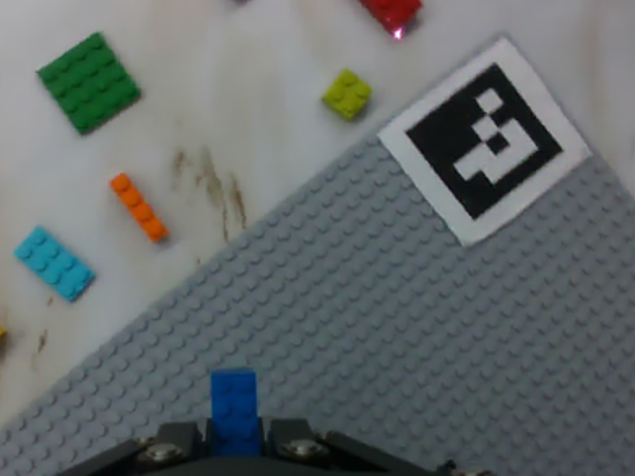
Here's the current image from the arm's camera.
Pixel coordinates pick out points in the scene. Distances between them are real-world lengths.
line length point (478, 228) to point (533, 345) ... 0.06 metres.
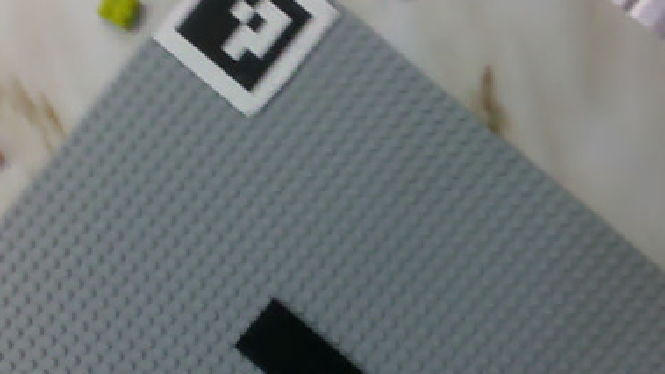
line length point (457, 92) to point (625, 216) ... 0.10 metres.
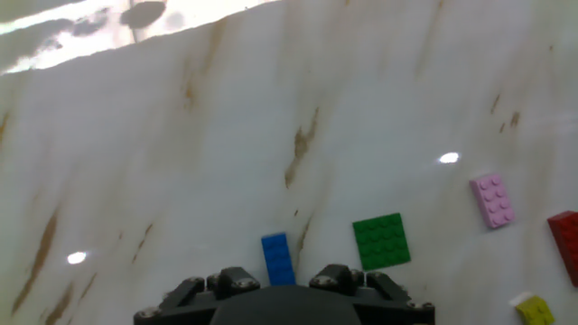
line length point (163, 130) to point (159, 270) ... 0.09 metres.
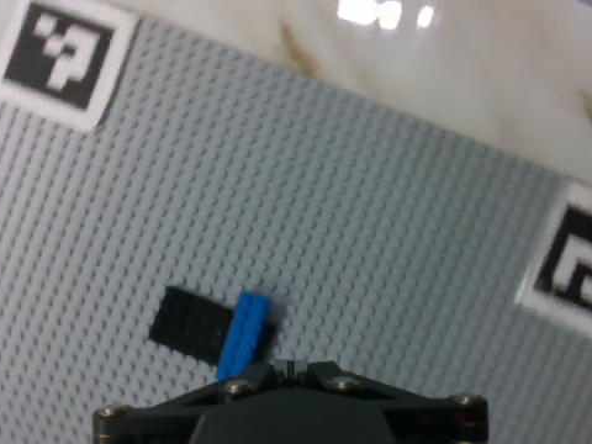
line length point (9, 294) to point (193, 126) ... 0.14 metres.
